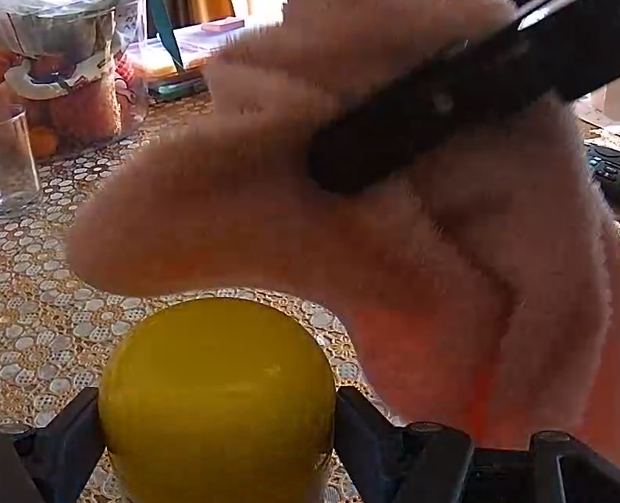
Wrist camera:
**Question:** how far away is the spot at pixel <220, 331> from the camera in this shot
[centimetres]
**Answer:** 13.2 centimetres

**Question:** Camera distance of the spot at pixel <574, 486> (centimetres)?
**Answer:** 8.2 centimetres

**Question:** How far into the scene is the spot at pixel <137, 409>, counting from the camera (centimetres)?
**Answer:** 11.5 centimetres

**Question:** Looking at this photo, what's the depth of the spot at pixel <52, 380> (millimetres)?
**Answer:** 273 millimetres

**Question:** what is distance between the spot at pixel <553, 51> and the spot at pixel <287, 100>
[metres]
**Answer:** 0.070 metres

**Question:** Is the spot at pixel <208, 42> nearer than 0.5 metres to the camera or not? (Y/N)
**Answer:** N

